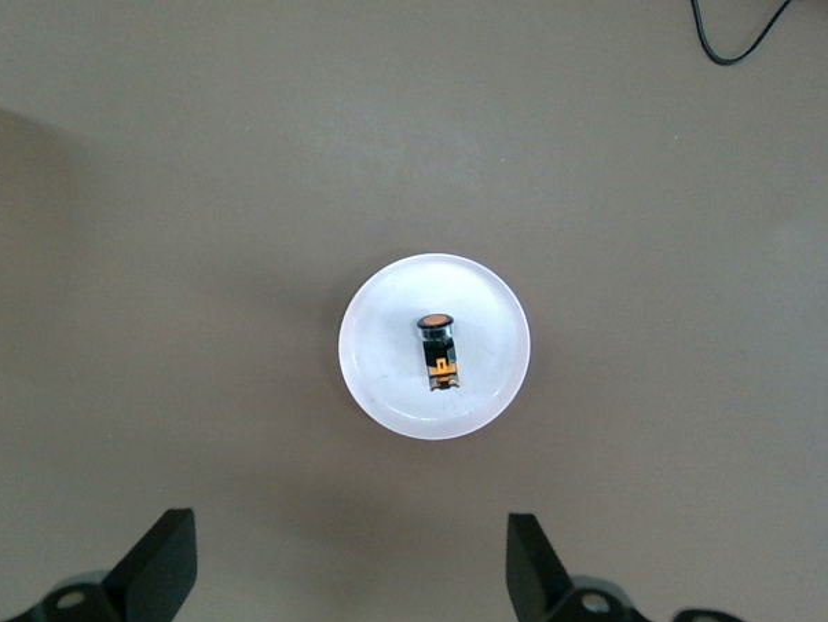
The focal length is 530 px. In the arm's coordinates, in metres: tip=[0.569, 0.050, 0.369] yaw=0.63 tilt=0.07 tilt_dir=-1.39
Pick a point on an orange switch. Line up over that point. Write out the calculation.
Orange switch: at (436, 348)
Spot straight below the gripper: (388, 326)
Offset right in the picture ≈ 0.046 m
Offset up in the picture ≈ -0.016 m
Picture right, in the arm's axes = (cos(yaw), sin(yaw)) = (cos(0.63), sin(0.63)) = (0.808, 0.589)
Picture up, in the arm's axes = (-sin(yaw), cos(yaw)) = (-0.589, 0.808)
Move = offset right × picture right + offset up × picture up = 0.046 × (0.808, 0.589) + (-0.016) × (-0.589, 0.808) = (0.047, 0.014) m
New position = tip + move = (0.569, 0.050) + (0.047, 0.014) = (0.616, 0.064) m
Distance to move = √(0.047² + 0.014²) = 0.049 m
Already lined up (within 0.02 m)? 0.049 ≥ 0.02, so no
